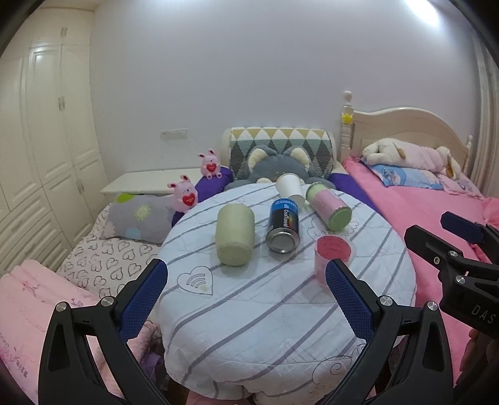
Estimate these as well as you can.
Please check if the pale green cup at (234, 234)'s width goes beyond 4 centimeters. Yes or no?
Yes
How much is the distance from the white paper cup at (291, 186) to the pale green cup at (234, 234) in centimeters? Tell me briefly.
Around 23.0 centimeters.
Please tell me the depth of the grey plush as seen from the camera. (in centimeters) Tell me briefly.
Roughly 103.7 centimeters.
real length of the pale green cup at (234, 234) in centimeters? Tell me briefly.
That's around 12.1 centimeters.
What's the length of the vector from the grey plush at (278, 165) to the pink-green can at (329, 209) in centimeters? Tell me briefly.
They're about 68.8 centimeters apart.
Is the white paper cup at (291, 186) farther from the camera than the blue-black can at (283, 225), or is it the other way around? Tell me briefly.
The white paper cup, by depth.
How far away from the viewer does the pale green cup at (234, 234) sit in centimeters? Tell me briefly.
Close to 32.6 centimeters.
